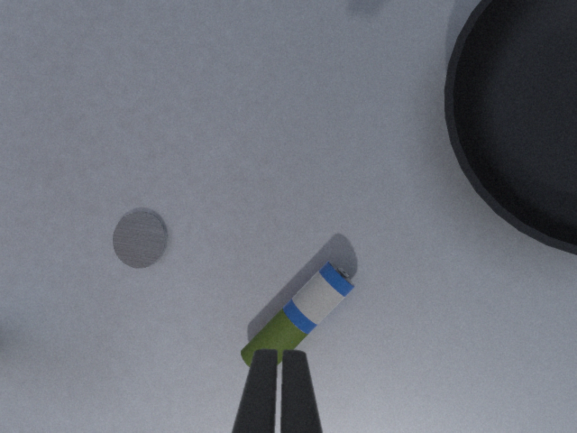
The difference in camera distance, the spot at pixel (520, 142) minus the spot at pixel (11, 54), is -4.7 centimeters.
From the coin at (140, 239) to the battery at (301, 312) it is 7.7 centimeters.
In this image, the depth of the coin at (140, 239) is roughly 22.9 centimeters.
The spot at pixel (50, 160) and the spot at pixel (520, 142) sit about 19.7 centimeters from each other.
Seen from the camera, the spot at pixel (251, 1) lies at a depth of 22.8 centimeters.
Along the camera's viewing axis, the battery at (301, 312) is 20.2 centimeters out.
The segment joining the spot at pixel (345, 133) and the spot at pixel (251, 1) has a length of 7.0 centimeters.
